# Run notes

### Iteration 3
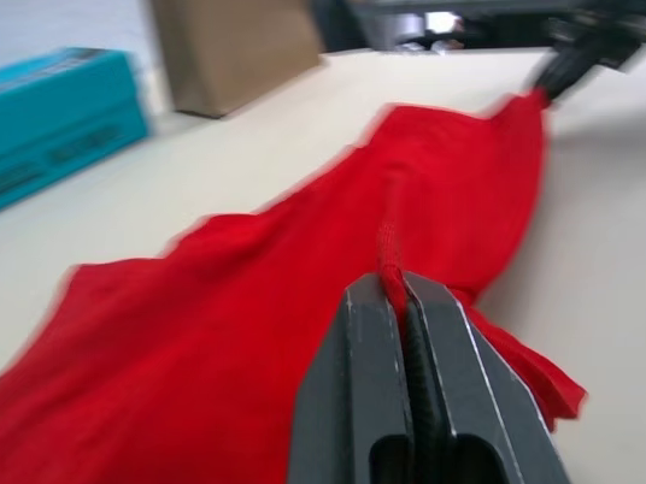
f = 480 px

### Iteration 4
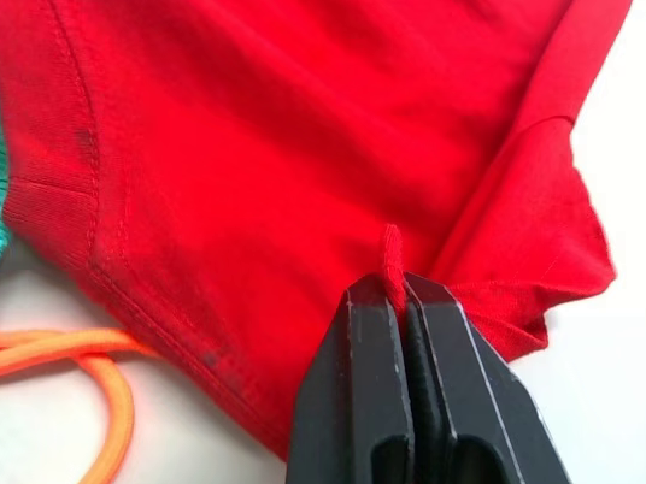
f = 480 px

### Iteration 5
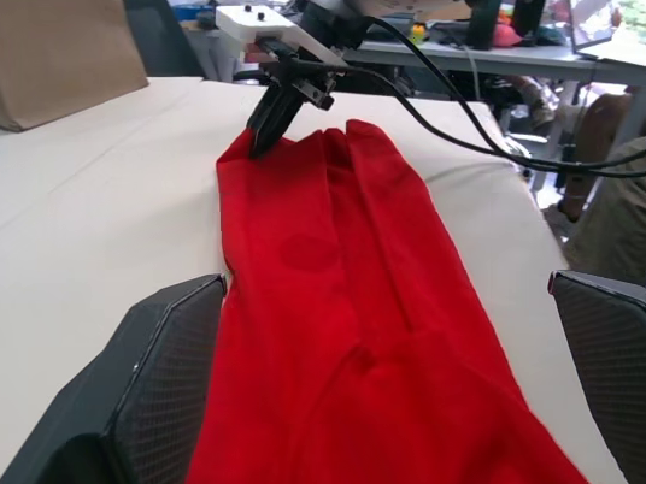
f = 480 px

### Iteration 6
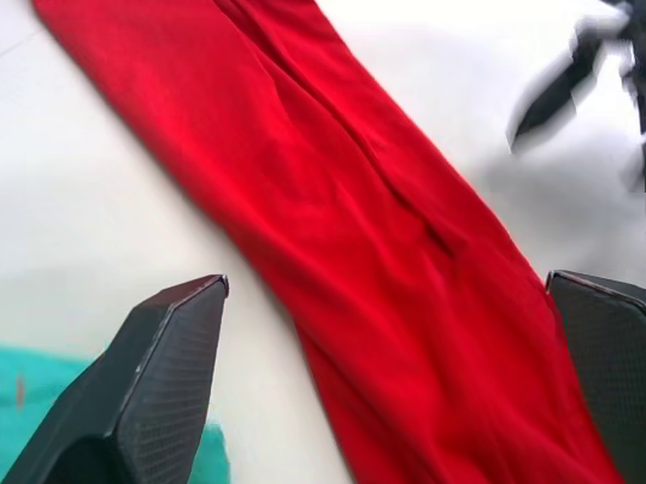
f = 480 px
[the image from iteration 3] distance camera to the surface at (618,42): 11.8 in
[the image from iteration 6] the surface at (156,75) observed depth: 10.2 in
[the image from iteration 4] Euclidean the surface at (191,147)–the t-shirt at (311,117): 1.4 in
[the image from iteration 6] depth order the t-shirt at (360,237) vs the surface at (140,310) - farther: the t-shirt at (360,237)
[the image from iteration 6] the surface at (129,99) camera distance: 9.7 in
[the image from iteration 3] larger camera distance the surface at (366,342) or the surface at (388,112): the surface at (388,112)
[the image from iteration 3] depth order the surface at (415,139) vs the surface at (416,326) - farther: the surface at (415,139)
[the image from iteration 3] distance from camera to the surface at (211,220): 10.6 in
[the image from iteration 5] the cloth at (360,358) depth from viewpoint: 8.8 in
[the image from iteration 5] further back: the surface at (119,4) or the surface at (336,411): the surface at (119,4)
